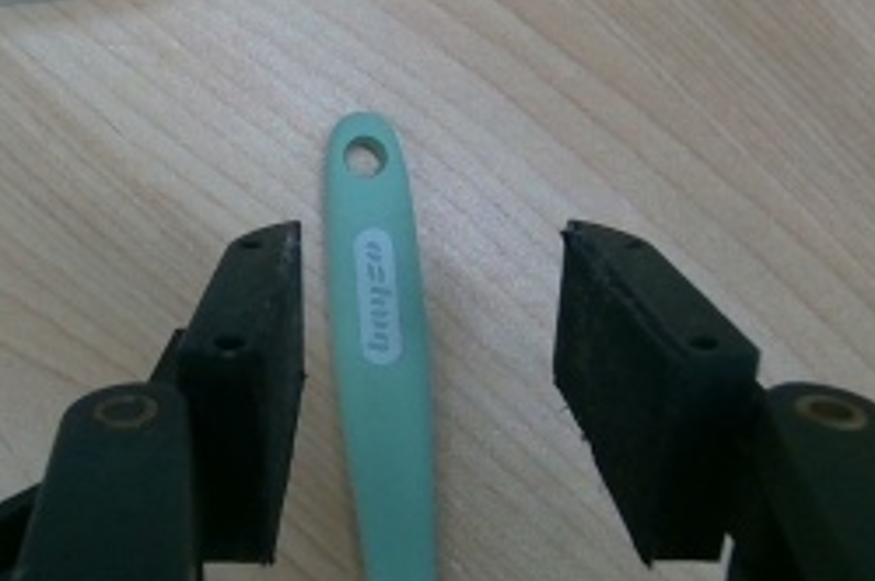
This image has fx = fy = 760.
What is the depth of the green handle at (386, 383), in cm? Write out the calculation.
Physical size: about 1.6 cm
Edges: (339, 387), (427, 381)
Size in pixels = sqrt((427 - 339)^2 + (387 - 381)^2) = 88 px
Distance = focal length * physical size / size in pixels = 760 * 1.6 / 88 = 13.8 cm
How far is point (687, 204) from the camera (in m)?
0.153
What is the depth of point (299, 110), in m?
0.149
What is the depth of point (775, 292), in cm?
15.3
